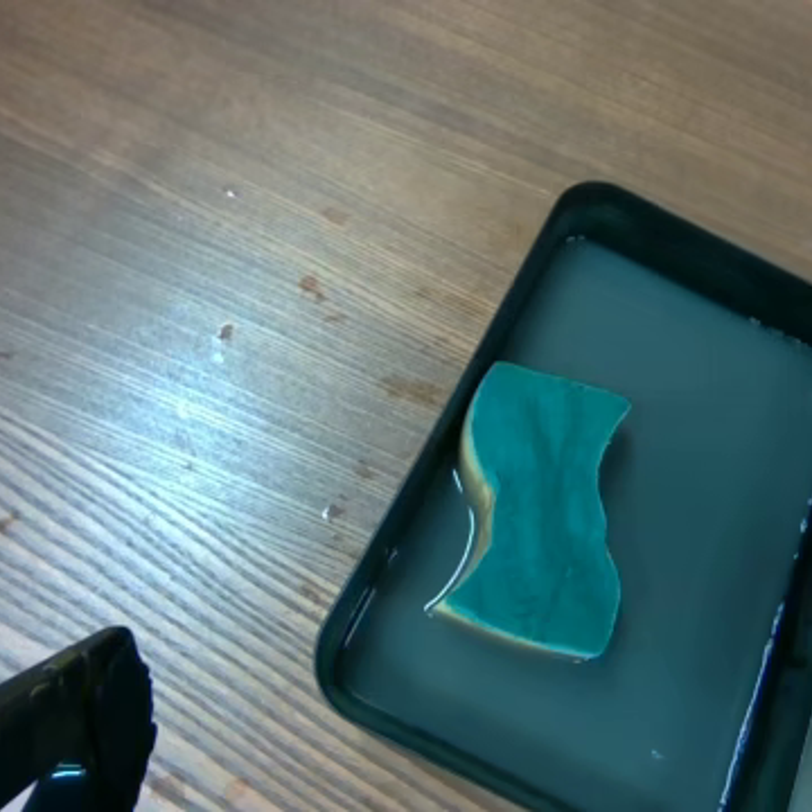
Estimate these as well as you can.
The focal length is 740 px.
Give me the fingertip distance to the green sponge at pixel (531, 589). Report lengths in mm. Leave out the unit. 203
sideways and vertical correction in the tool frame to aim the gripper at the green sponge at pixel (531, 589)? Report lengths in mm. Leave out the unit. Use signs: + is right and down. 7, 123
